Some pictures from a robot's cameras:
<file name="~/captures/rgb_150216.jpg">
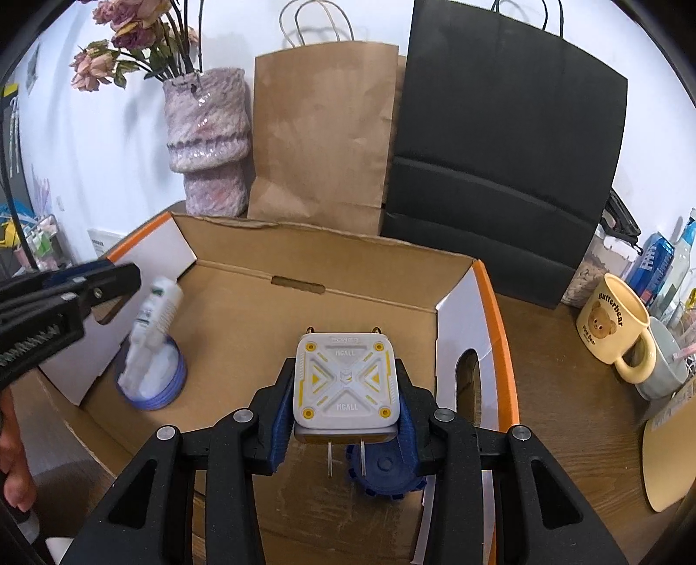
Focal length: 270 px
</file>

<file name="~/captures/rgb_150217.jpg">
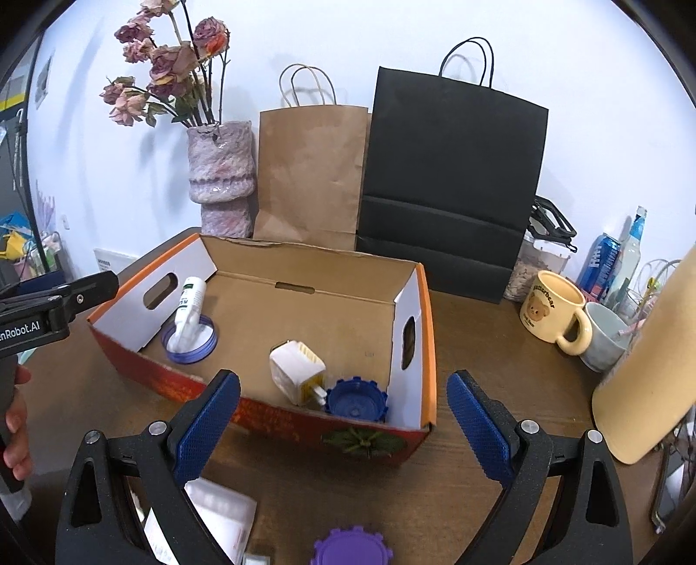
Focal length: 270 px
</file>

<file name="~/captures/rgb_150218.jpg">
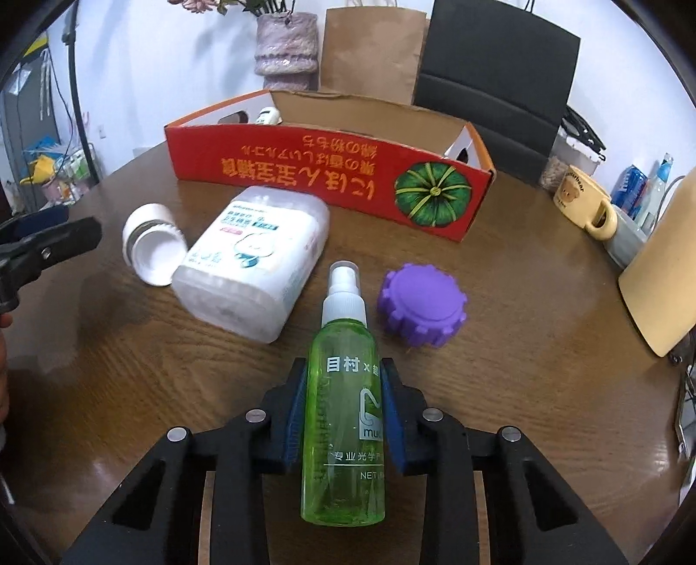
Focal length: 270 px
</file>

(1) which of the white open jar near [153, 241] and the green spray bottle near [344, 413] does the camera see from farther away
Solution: The white open jar
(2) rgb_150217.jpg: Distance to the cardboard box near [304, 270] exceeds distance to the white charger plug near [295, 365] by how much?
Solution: 14.5 cm
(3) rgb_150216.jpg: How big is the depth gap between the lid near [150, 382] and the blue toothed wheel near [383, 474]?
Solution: 2.1 cm
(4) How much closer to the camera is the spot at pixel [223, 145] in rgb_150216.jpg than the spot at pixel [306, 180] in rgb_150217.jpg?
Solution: 11.5 cm
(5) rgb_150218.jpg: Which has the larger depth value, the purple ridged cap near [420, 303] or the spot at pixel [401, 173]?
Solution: The spot at pixel [401, 173]
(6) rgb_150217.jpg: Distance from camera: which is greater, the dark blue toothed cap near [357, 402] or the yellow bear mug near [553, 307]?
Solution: The yellow bear mug
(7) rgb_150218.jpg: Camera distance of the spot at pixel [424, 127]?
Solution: 31.9 cm
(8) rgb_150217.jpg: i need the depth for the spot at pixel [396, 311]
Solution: 33.7 cm
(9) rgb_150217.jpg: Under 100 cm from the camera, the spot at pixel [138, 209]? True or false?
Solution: True
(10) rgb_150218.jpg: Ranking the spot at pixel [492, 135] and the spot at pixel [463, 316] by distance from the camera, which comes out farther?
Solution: The spot at pixel [492, 135]
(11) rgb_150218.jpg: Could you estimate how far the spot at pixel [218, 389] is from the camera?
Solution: 11.8 cm
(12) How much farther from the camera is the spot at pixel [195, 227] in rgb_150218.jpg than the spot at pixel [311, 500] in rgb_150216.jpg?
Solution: 7.2 cm
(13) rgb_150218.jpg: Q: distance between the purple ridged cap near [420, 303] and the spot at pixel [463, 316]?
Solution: 2.7 cm
